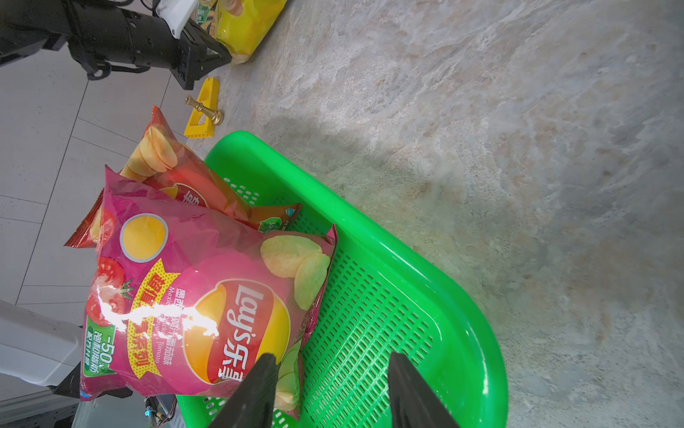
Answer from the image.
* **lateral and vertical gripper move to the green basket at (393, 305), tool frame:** 64 millimeters to the right and 95 millimeters down
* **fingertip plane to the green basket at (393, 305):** 131 millimeters
